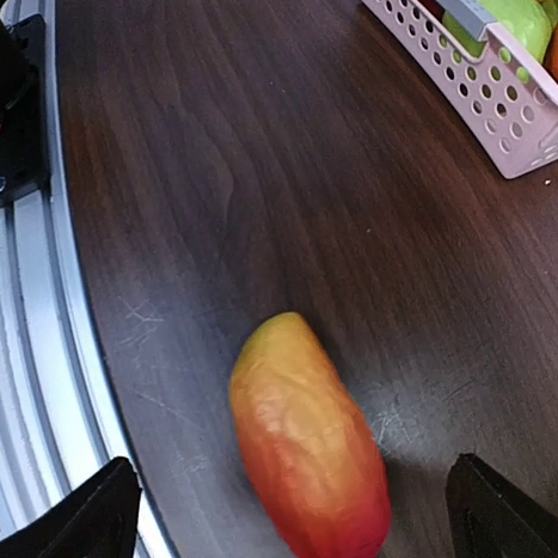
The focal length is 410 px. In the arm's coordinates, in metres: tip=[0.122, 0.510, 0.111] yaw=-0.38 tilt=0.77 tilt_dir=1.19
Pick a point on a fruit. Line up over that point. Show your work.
Fruit: pixel (313, 463)
Spot straight below the gripper: (292, 466)
Gap right in the picture ≈ 0.007 m
Gap up in the picture ≈ 0.002 m
Picture right, in the arm's axes = (cos(yaw), sin(yaw)) = (cos(-0.38), sin(-0.38)) = (0.929, -0.371)
Picture up, in the arm's axes = (-sin(yaw), cos(yaw)) = (0.371, 0.929)
Move = gap right × picture right + gap up × picture up = 0.007 × (0.929, -0.371) + 0.002 × (0.371, 0.929) = (0.007, -0.001) m
New position = tip + move = (0.122, 0.510) + (0.007, -0.001) = (0.129, 0.509) m
Length of the move = √(0.007² + (-0.001)²) = 0.007 m
Lined up before the move (within 0.02 m)? 0.007 < 0.02, so yes
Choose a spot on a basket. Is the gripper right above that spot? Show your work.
Basket: pixel (526, 122)
Spot straight below the gripper: (292, 466)
Gap right in the picture ≈ 0.125 m
Gap up in the picture ≈ 0.151 m
Picture right, in the arm's axes = (cos(yaw), sin(yaw)) = (cos(-0.38), sin(-0.38)) = (0.929, -0.371)
Picture up, in the arm's axes = (-sin(yaw), cos(yaw)) = (0.371, 0.929)
Move = gap right × picture right + gap up × picture up = 0.125 × (0.929, -0.371) + 0.151 × (0.371, 0.929) = (0.172, 0.094) m
New position = tip + move = (0.122, 0.510) + (0.172, 0.094) = (0.294, 0.604) m
Length of the move = √(0.172² + 0.094²) = 0.196 m
Lined up (within 0.02 m)? 0.196 ≥ 0.02, so no
